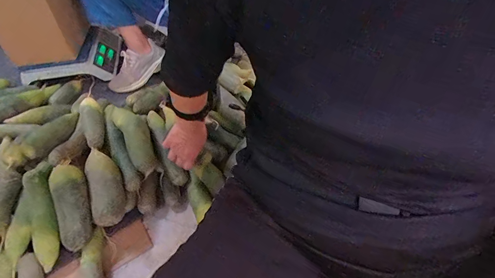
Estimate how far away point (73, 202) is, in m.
0.623
